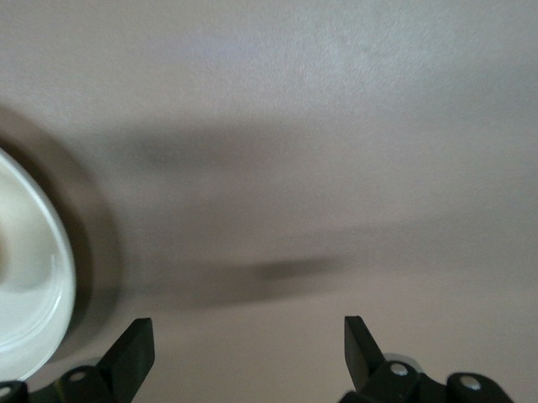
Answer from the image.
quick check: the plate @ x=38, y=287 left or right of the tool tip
Left.
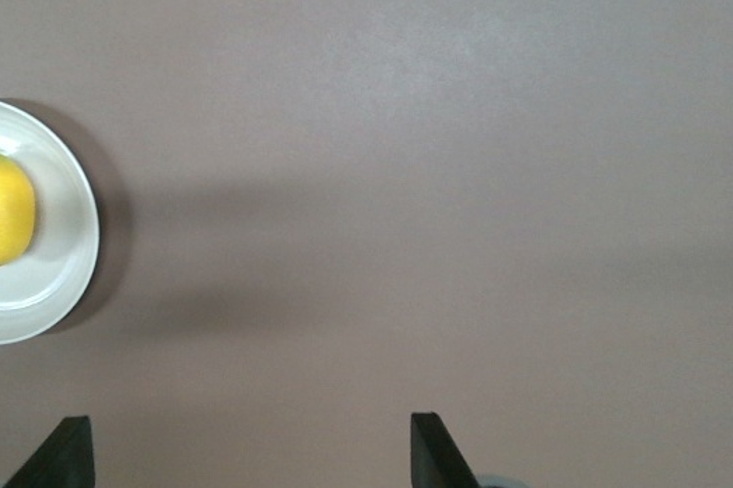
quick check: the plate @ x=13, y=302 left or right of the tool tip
Left.
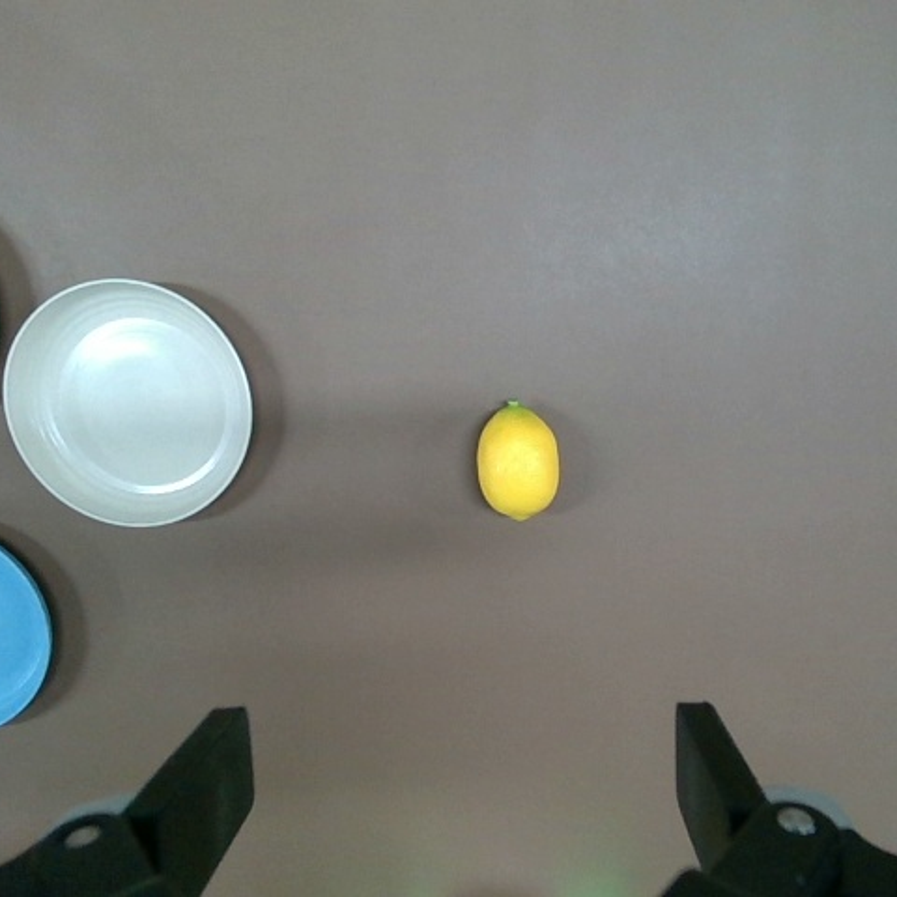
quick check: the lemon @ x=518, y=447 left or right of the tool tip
Right.
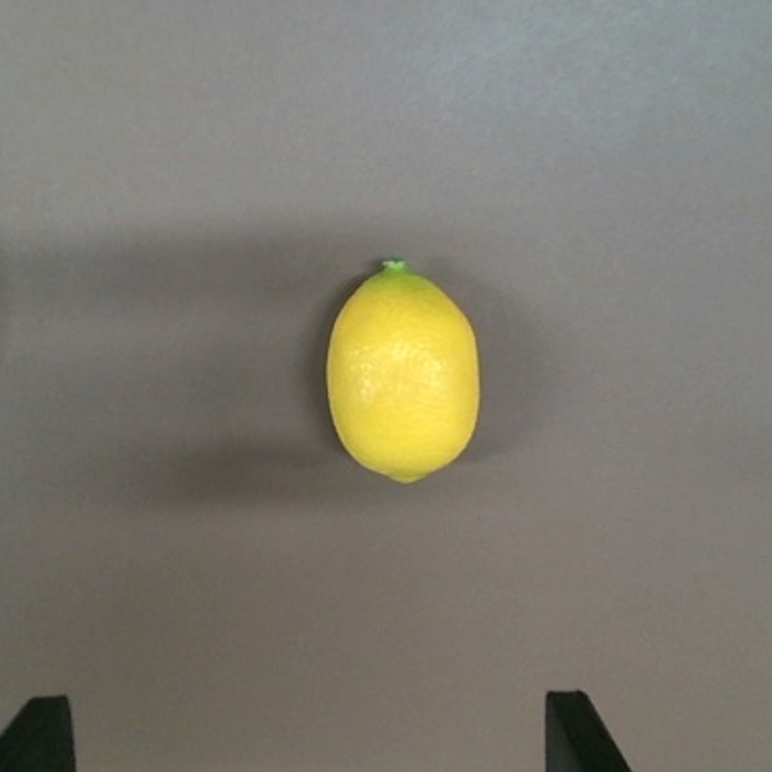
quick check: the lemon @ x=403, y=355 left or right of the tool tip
Right.
